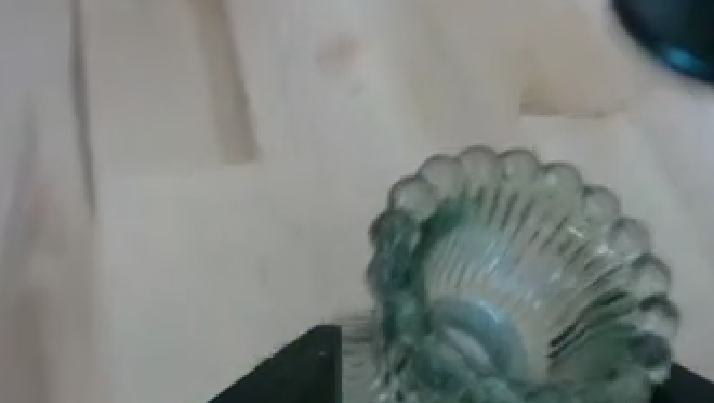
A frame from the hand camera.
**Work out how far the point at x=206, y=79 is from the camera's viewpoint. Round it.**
I'd estimate 20 cm.

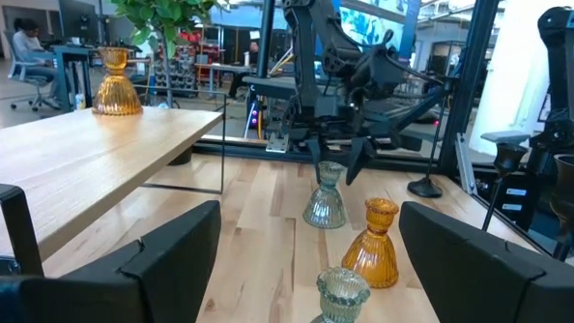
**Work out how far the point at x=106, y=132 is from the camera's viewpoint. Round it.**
I'd estimate 38 cm.

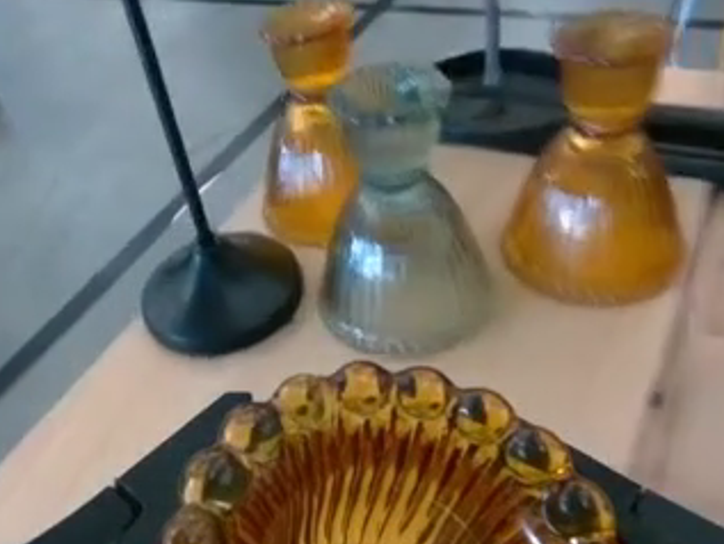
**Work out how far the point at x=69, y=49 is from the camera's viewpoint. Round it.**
I'd estimate 318 cm.

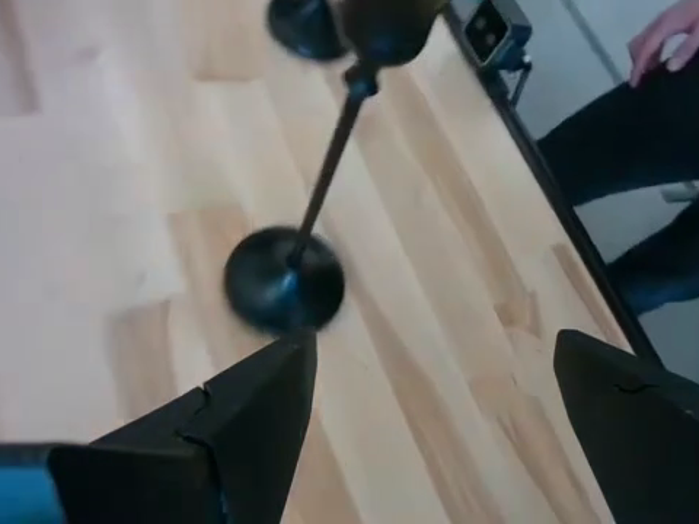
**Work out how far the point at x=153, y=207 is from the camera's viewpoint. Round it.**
I'd estimate 27 cm.

